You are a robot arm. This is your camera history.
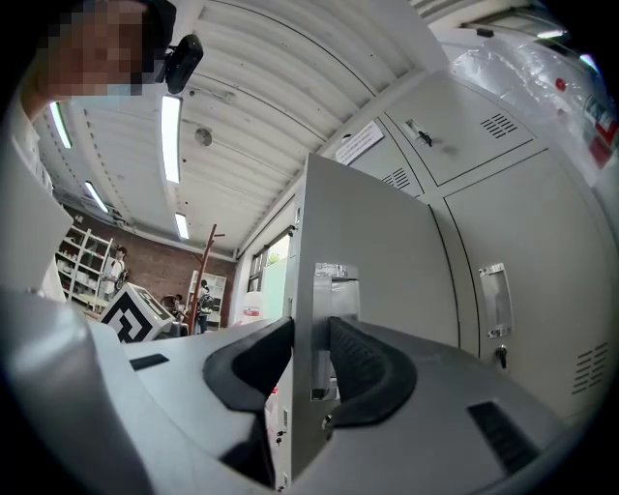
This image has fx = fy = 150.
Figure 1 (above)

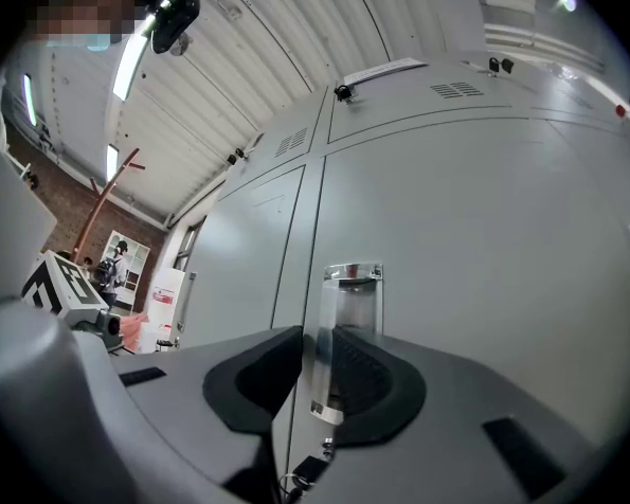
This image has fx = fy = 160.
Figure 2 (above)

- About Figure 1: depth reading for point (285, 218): 2.48m
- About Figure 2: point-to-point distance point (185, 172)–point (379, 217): 3.10m
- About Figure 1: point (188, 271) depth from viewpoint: 3.65m
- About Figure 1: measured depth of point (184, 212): 2.66m
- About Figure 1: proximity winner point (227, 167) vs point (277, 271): point (227, 167)
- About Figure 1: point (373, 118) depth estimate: 0.44m
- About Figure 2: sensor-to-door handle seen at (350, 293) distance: 0.11m
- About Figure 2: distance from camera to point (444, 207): 0.09m
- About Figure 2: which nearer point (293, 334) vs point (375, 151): point (293, 334)
